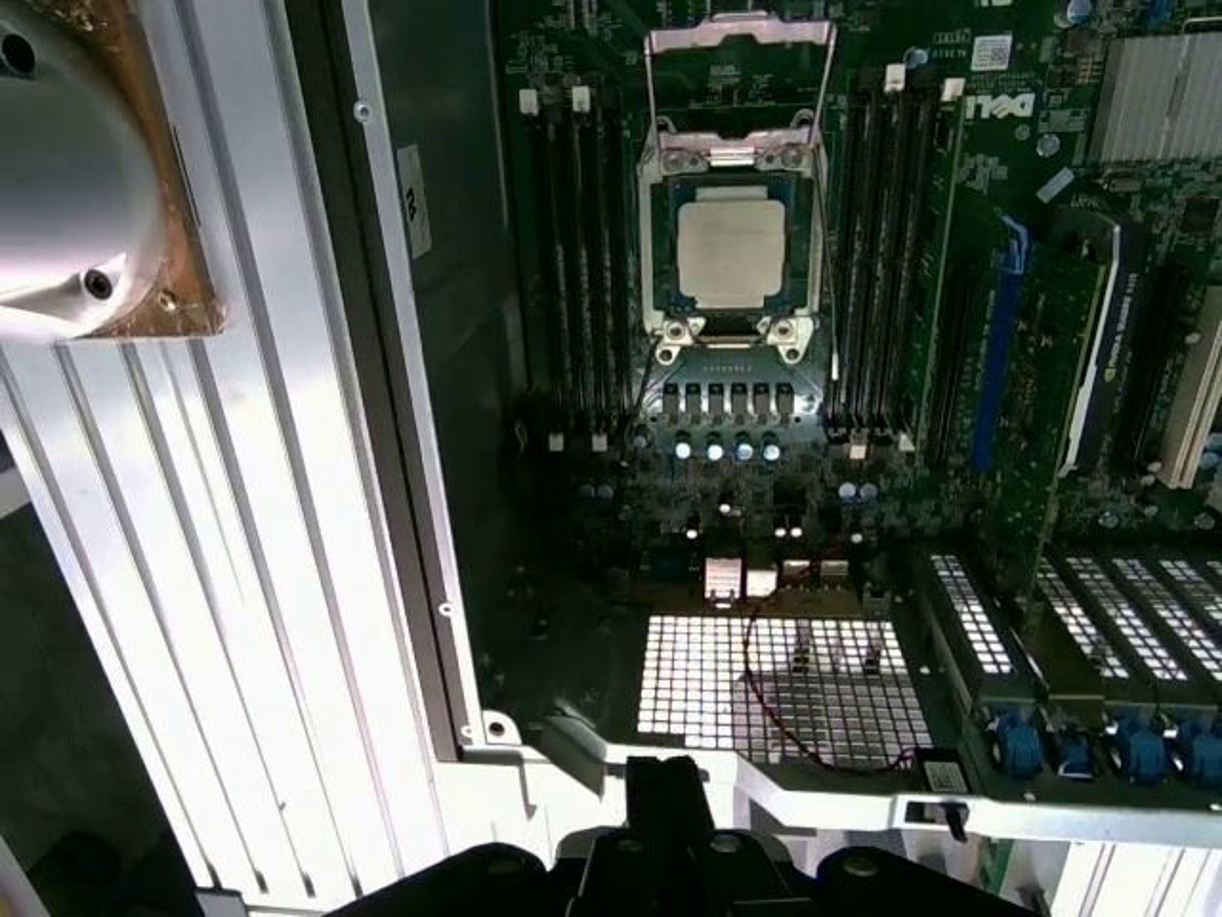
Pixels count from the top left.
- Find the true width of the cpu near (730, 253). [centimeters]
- I'd put it at 4.4 centimeters.
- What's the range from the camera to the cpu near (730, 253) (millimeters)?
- Somewhere near 311 millimeters.
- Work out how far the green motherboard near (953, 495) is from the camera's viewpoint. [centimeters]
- 35.6 centimeters.
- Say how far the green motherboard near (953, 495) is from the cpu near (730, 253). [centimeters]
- Roughly 15.9 centimeters in a straight line.
